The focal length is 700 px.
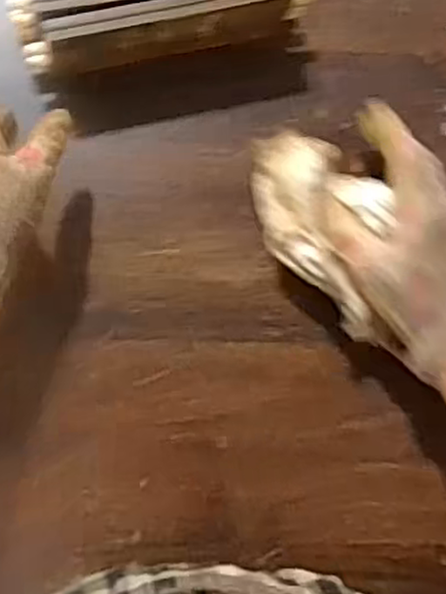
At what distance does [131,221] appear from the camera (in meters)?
0.495

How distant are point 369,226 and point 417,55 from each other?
0.171 m

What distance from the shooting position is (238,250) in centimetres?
50.5

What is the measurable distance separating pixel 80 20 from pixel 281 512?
0.349 metres

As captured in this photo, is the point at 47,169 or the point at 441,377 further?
the point at 441,377

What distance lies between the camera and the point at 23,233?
0.399 metres

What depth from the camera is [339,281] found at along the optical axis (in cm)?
46.6

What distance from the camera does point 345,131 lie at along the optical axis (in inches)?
20.35

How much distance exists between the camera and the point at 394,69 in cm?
53.3

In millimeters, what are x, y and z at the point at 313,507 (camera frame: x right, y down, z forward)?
(53, 128, 501)

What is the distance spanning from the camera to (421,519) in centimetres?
50.4

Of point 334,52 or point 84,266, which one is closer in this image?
point 84,266

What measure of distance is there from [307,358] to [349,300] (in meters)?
0.061

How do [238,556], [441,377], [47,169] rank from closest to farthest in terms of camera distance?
[47,169] → [441,377] → [238,556]

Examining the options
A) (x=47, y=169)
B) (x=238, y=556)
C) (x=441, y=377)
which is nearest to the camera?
(x=47, y=169)

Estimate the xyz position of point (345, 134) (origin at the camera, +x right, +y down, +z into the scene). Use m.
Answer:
(0.089, -0.120, 0.516)

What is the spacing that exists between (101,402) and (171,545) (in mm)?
95

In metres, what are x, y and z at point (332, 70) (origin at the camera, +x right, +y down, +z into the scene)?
(0.084, -0.174, 0.531)

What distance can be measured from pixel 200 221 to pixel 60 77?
5.76 inches

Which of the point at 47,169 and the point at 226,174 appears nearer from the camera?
the point at 47,169

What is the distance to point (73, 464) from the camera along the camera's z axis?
1.554 feet

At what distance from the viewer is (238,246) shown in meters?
0.504

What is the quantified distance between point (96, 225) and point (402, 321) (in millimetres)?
206
